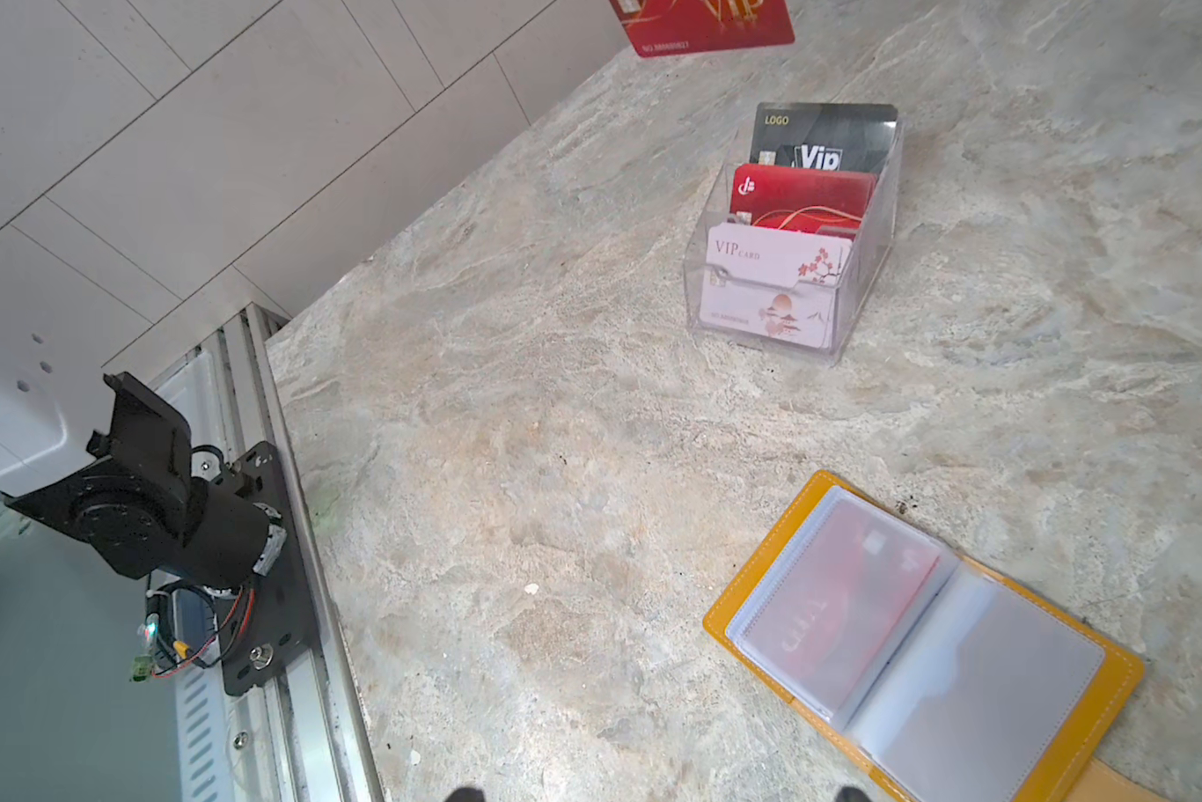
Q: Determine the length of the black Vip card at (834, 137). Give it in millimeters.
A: 85 millimeters.
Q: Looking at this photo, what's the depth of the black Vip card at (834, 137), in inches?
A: 13.9 inches.
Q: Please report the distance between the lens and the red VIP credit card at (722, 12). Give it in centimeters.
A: 25.0 centimeters.
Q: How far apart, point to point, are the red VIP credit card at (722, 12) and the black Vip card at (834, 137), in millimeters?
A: 130 millimeters.
